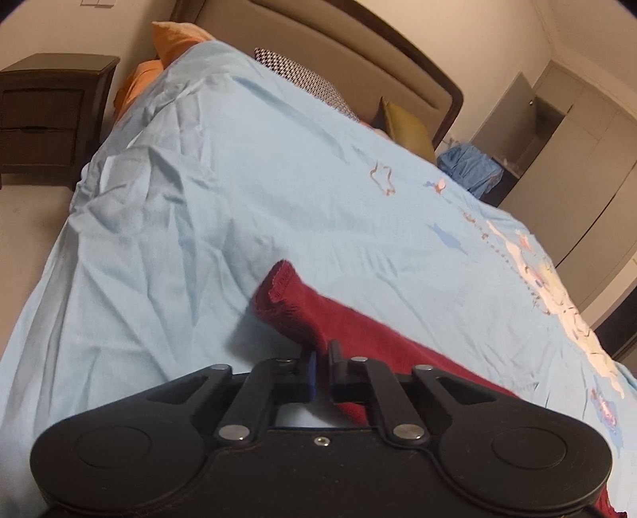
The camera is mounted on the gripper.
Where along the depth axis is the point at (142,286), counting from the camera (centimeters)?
12.0 cm
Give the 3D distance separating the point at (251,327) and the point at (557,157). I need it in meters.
3.141 m
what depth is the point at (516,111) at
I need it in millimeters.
2264 mm
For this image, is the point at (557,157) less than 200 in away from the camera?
yep
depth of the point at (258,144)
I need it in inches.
9.6 in
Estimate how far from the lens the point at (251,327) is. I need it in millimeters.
172 mm
